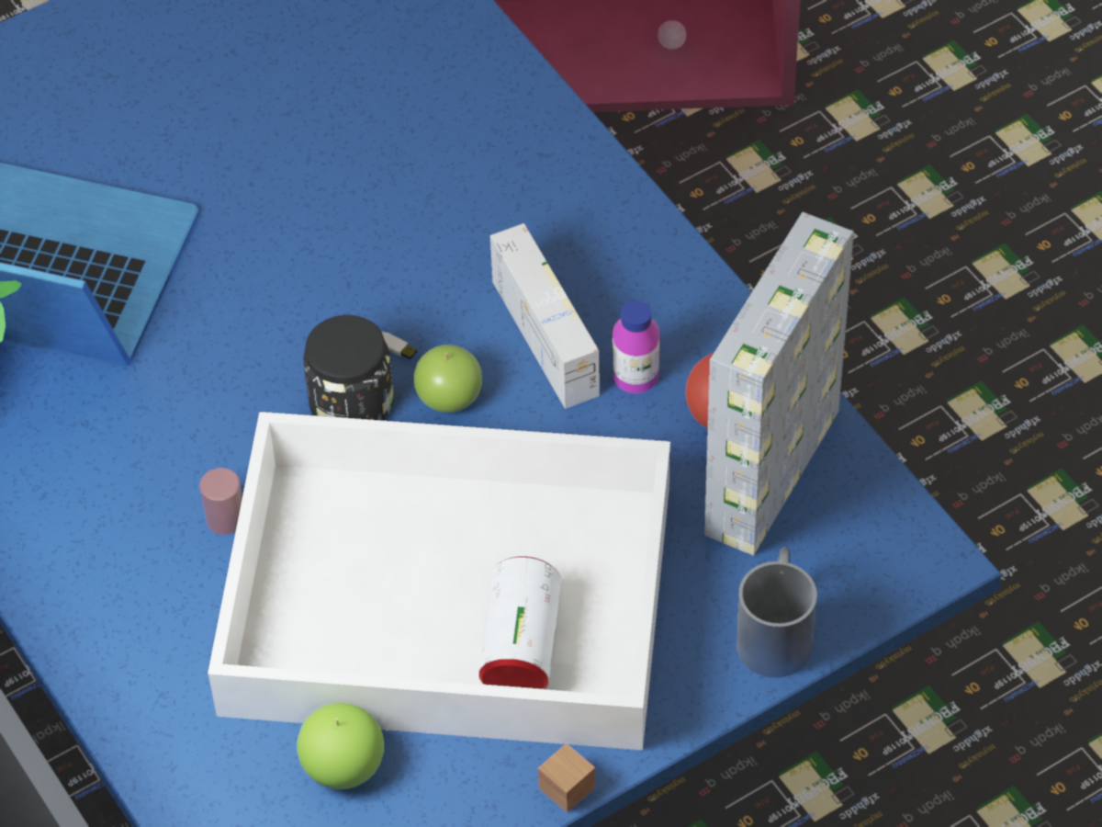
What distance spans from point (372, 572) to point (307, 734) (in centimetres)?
23.1

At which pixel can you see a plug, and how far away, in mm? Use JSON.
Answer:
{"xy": [399, 345], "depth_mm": 3284}

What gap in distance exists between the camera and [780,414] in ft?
9.892

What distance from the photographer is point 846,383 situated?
13.753ft

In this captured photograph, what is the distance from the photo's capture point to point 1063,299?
14.002ft

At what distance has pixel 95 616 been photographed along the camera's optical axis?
310.5cm

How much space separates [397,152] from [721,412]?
0.636 meters

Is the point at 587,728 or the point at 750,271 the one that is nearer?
the point at 587,728

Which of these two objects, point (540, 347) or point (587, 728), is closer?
point (587, 728)

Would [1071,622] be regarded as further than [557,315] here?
Yes

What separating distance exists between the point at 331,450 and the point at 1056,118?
163.5 cm

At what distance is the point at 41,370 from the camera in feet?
10.775

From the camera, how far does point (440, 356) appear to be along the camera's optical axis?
3206 millimetres

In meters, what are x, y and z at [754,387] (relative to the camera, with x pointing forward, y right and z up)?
(2.921, 0.183, 0.024)

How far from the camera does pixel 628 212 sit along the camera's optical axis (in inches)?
133.59

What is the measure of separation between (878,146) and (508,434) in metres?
1.443

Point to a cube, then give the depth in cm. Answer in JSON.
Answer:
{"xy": [567, 777], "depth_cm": 294.6}

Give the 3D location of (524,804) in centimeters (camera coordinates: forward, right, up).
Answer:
(297.2, -2.4, -35.8)

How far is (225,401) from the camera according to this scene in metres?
3.256
